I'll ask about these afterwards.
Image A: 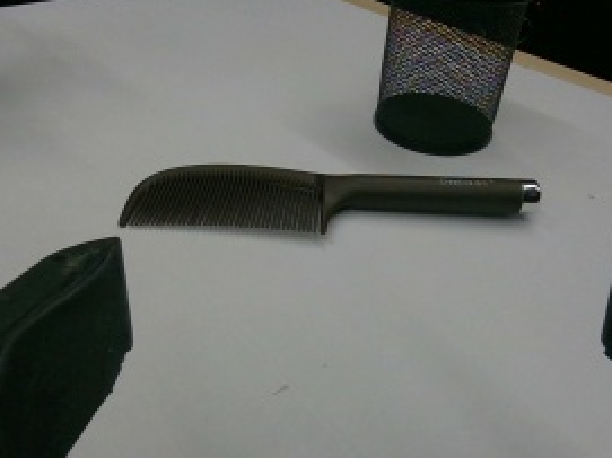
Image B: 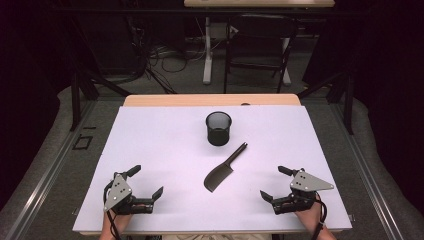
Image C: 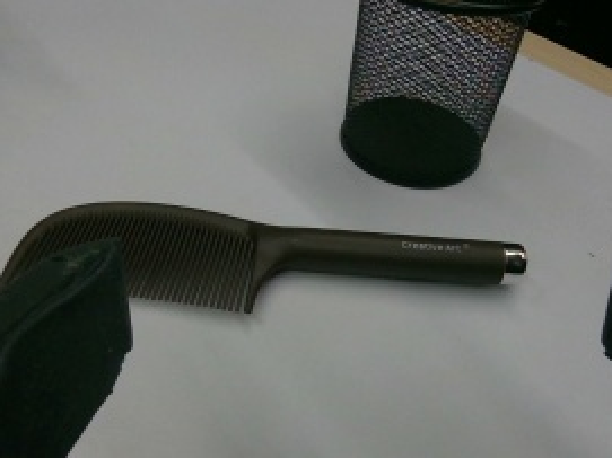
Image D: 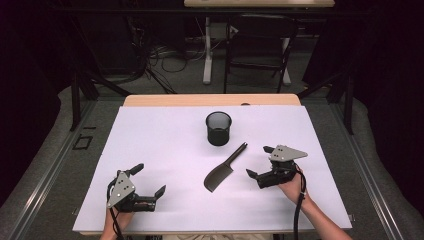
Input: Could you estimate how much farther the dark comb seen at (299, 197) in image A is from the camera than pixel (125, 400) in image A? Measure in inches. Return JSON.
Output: {"result_in": 3.2}
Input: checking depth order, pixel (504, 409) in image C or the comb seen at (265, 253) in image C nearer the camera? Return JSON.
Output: {"result": "pixel (504, 409) in image C"}
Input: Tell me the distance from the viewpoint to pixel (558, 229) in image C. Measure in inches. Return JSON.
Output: {"result_in": 9.7}
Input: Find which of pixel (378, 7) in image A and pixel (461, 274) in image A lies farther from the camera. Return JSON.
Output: {"result": "pixel (378, 7) in image A"}
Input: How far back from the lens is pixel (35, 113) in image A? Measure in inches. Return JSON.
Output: {"result_in": 13.5}
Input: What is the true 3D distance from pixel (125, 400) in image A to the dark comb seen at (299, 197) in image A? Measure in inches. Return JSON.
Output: {"result_in": 5.0}
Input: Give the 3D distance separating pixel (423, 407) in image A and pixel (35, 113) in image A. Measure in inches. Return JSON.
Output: {"result_in": 12.5}
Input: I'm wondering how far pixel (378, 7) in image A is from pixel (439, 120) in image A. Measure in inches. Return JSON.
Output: {"result_in": 13.4}
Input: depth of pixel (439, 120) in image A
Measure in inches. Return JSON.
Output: {"result_in": 11.9}
